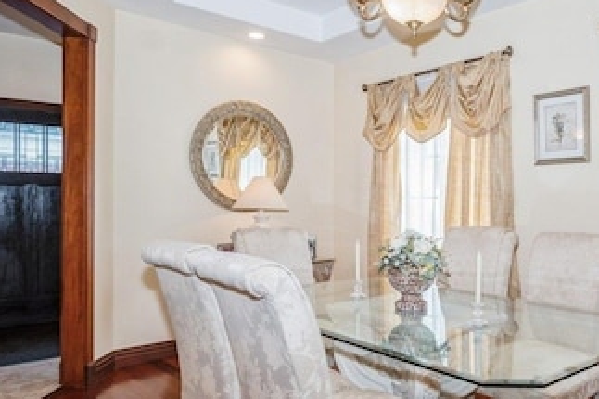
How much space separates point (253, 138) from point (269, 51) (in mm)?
779

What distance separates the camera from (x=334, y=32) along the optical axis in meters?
4.47

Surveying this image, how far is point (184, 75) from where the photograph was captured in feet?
14.8

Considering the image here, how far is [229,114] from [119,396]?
7.52 ft

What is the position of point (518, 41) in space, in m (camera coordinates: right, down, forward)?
(1.46, -1.05, 3.46)

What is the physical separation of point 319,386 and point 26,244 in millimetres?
5014

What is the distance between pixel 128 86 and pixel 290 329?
3.35m

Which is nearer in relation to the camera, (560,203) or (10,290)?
(560,203)

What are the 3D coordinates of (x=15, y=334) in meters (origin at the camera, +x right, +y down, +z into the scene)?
(-2.46, 1.24, 5.36)

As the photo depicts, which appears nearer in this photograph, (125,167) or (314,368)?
(314,368)

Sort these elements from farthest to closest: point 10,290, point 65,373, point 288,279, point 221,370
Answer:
point 10,290
point 65,373
point 221,370
point 288,279

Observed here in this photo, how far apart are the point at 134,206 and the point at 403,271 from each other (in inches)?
101

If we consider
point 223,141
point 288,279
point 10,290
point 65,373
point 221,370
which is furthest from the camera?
point 10,290

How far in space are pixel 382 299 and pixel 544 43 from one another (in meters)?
2.00

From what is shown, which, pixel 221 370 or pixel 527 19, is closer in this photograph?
pixel 221 370

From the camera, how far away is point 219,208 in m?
4.66

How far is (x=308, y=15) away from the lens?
179 inches

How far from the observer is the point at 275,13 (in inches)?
174

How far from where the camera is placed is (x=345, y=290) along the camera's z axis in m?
2.96

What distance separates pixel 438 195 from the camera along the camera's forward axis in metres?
4.09

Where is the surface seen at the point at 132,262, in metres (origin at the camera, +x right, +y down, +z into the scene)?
(-1.17, 0.48, 4.25)

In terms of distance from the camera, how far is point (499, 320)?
211 cm

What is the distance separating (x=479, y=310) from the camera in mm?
2177
